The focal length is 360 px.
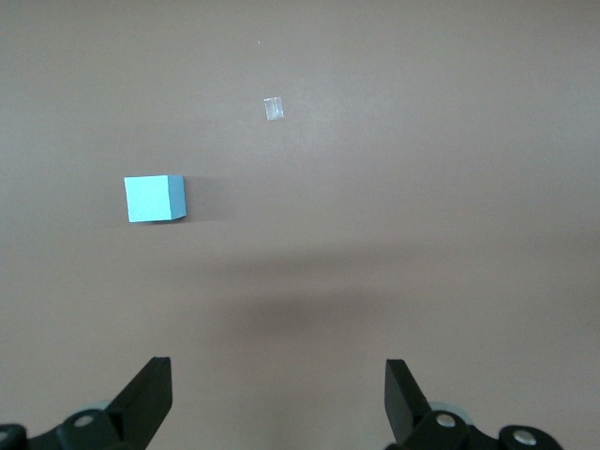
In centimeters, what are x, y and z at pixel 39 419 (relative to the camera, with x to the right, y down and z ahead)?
(-43.8, 31.7, 60.1)

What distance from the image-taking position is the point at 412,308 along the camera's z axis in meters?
0.569

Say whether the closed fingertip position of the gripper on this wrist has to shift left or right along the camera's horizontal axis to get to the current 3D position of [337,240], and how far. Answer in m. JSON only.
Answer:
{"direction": "right", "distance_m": 0.064}

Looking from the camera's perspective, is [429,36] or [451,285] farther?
[451,285]

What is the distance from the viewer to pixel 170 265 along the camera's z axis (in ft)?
1.841

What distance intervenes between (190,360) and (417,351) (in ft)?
1.198

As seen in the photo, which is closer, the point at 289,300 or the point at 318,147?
the point at 318,147

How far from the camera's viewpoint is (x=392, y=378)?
138 mm

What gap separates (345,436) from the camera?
60.3cm

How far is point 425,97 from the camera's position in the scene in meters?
0.522

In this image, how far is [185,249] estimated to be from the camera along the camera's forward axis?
0.558 meters

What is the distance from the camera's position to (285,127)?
0.530m

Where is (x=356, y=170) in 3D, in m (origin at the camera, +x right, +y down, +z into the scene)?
(0.080, -0.087, 0.538)

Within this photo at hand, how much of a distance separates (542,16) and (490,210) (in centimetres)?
27.7

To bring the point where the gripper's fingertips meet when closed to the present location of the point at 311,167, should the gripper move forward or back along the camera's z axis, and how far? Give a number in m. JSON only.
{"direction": "forward", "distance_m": 0.374}

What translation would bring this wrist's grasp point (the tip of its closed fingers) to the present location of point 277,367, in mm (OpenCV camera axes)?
(-30, 162, 421)

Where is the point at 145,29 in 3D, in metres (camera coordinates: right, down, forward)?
(-0.222, -0.282, 0.509)

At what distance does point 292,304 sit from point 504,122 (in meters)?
0.416

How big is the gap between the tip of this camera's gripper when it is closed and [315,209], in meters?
0.395

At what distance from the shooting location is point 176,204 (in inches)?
20.24

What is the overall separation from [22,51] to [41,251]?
0.958ft

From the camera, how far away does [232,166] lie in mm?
538

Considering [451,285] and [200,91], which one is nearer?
[200,91]

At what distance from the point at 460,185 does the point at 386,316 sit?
0.230 meters

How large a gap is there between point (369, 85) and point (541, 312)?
44.2cm
